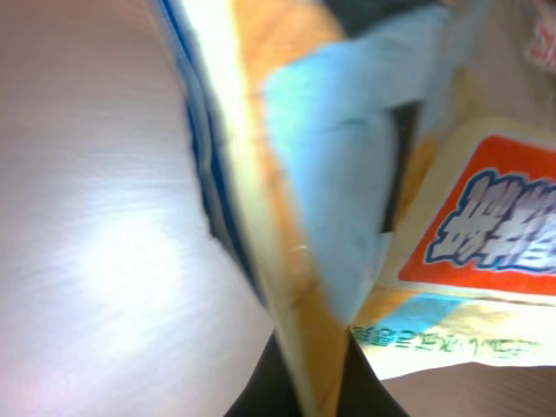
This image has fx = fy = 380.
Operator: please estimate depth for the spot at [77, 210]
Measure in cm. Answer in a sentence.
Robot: The z-distance from the camera to the spot at [77, 210] is 16.3cm.
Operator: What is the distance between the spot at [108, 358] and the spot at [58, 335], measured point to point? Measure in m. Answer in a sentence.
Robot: Taking depth into account, the spot at [108, 358] and the spot at [58, 335] are 0.025m apart.
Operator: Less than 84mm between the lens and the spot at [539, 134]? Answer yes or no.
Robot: No.
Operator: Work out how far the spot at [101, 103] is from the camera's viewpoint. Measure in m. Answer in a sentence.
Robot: The range from the camera to the spot at [101, 103] is 0.149m.
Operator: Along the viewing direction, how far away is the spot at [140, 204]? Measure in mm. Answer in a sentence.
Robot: Looking through the camera, the spot at [140, 204] is about 163mm away.
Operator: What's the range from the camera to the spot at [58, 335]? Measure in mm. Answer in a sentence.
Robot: The spot at [58, 335] lies at roughly 182mm from the camera.
